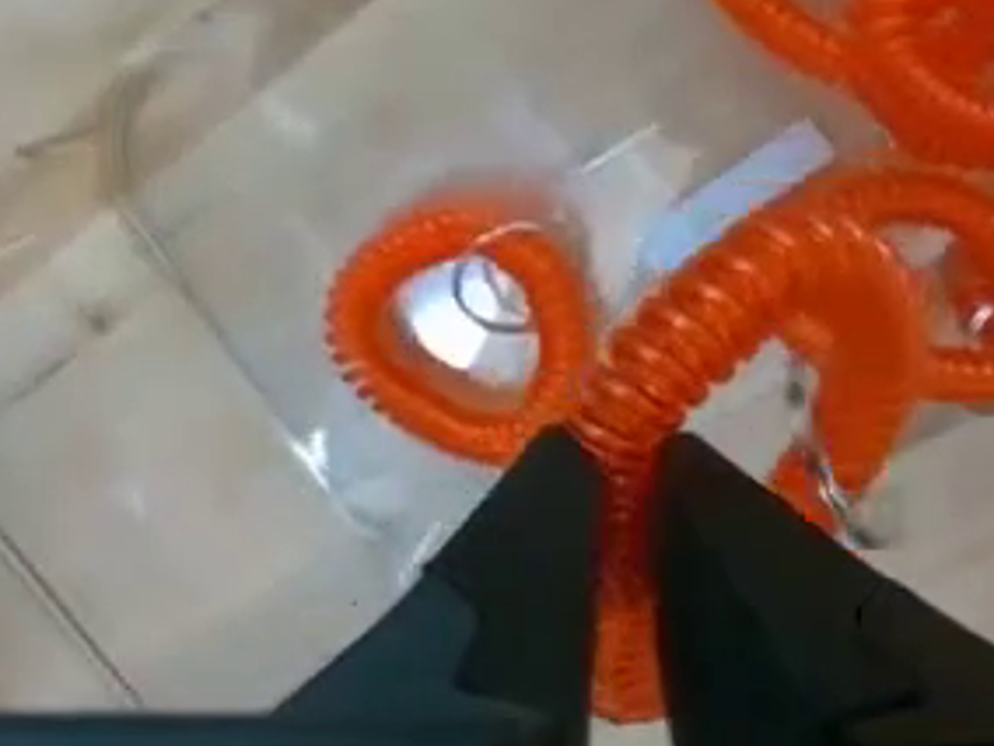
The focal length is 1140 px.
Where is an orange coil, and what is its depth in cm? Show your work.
Position in the image: (449, 411)
Opposite edges: (380, 412), (556, 236)
Apparent span = sqrt((556 - 380)**2 + (412 - 236)**2) = 249 px
True span ~ 5.0 cm
Distance from the camera = focal length * true span / apparent span = 1140 * 5.0 / 249 = 22.9 cm
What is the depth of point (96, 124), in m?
0.23
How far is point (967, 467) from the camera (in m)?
0.21
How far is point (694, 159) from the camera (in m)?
0.20
